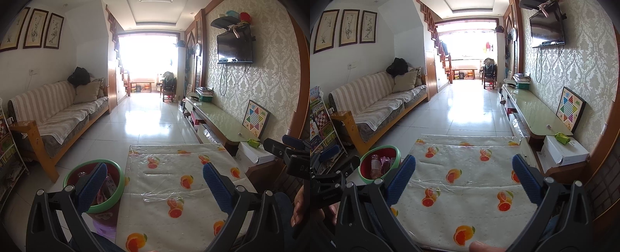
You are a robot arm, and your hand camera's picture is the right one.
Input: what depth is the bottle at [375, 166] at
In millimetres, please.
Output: 420
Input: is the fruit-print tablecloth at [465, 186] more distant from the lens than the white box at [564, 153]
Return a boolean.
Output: false
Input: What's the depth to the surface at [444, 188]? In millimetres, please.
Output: 361
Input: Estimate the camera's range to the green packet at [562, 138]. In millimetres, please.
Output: 558
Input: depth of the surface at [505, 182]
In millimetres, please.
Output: 370
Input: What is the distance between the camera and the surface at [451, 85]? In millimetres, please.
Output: 3780
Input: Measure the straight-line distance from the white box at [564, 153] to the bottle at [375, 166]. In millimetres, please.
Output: 976
